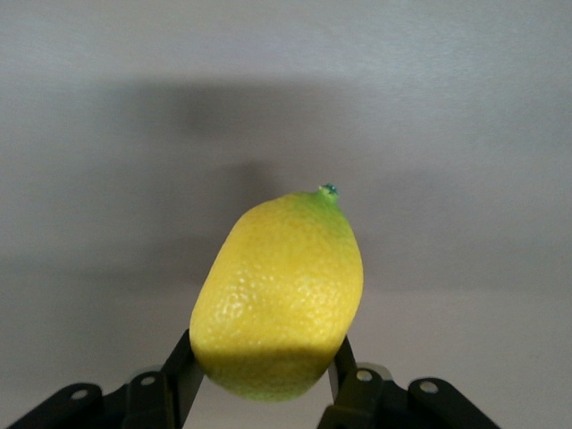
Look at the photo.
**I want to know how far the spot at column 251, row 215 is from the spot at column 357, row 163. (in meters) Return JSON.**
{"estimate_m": 0.099}

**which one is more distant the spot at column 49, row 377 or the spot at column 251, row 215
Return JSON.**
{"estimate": "spot at column 49, row 377"}

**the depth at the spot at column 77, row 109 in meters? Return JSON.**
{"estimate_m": 0.209}

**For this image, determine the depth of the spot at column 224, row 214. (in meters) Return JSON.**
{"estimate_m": 0.227}

